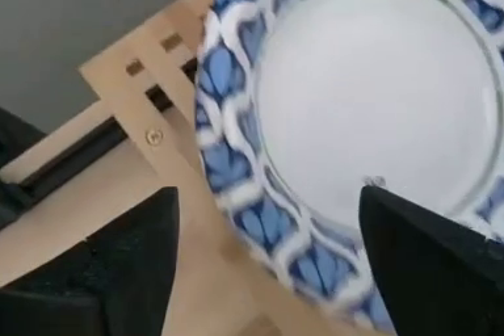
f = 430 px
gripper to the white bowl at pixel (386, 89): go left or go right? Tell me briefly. Right, that's it.
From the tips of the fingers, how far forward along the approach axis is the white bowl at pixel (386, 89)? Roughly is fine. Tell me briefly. Estimated 13 centimeters.
